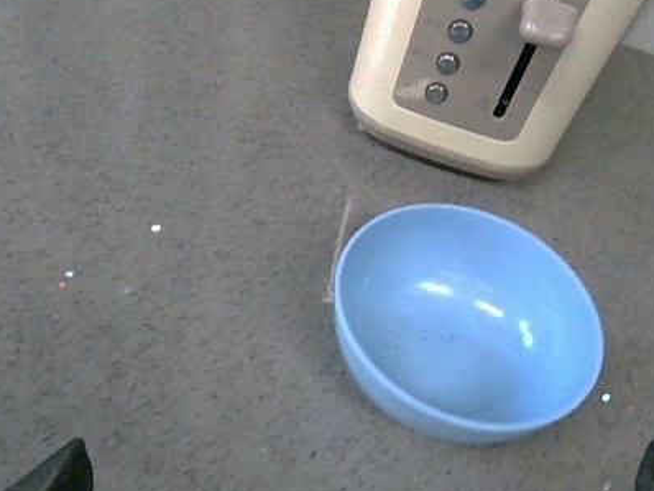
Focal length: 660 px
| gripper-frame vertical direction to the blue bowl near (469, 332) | Down. |
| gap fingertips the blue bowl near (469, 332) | 11.1 inches. |
